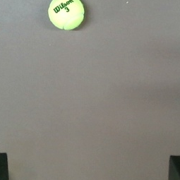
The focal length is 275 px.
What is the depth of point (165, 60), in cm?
58.3
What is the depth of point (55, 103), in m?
0.604
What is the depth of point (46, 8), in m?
0.568
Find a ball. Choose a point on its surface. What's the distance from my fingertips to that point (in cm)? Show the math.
Where the fingertips would meet: at (88, 170), depth ≈ 16.4 cm
Ball: at (66, 11), depth ≈ 50.8 cm
Forward = object depth − fingertip depth = 50.8 − 16.4 = 34.4 cm
Right of the fingertips ≈ -6.4 cm
Down from the fingertips ≈ -16.5 cm
Distance = √(forward² + right² + down²) = √(34.4² + (-6.4)² + (-16.5)²) = 38.7 cm
